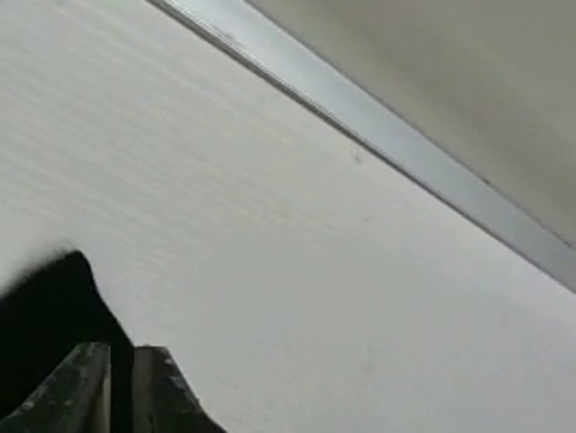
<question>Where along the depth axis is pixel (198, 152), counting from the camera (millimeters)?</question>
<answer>about 296 mm</answer>
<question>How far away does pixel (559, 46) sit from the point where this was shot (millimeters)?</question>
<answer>about 365 mm</answer>
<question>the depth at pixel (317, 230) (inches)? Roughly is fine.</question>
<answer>about 13 in</answer>
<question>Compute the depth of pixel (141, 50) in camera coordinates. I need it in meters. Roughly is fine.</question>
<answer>about 0.28 m</answer>
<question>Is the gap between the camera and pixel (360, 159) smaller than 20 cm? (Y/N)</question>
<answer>N</answer>
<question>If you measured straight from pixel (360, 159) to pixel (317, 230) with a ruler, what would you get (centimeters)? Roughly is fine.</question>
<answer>about 4 cm</answer>
